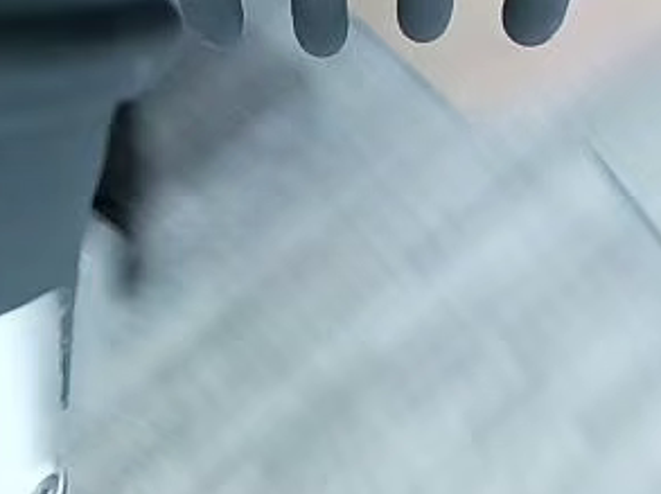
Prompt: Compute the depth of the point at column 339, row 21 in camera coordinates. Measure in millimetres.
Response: about 180 millimetres

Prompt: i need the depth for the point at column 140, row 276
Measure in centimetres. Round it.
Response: about 61 centimetres

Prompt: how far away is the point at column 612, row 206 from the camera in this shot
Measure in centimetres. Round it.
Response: about 68 centimetres

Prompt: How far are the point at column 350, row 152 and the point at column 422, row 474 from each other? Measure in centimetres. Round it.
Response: about 31 centimetres

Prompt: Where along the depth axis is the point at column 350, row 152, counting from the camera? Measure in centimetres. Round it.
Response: about 63 centimetres

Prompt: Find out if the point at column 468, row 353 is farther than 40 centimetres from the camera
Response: yes

